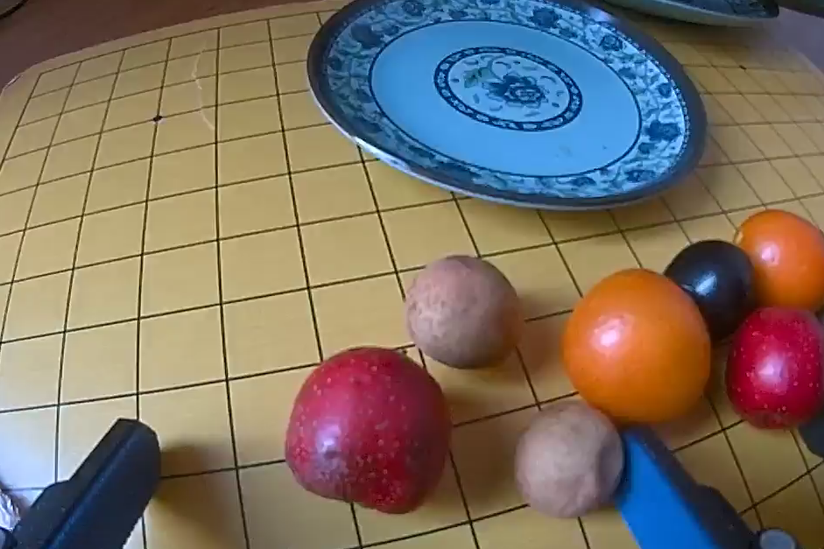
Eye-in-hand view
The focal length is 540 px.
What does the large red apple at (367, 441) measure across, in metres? 0.030 metres
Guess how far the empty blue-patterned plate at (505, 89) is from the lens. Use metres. 0.187 metres
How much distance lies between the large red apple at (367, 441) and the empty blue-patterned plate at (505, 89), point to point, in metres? 0.146 metres
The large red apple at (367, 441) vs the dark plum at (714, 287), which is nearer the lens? the large red apple
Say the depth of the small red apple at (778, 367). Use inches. 3.7 inches
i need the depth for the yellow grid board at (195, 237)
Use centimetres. 15.0 centimetres
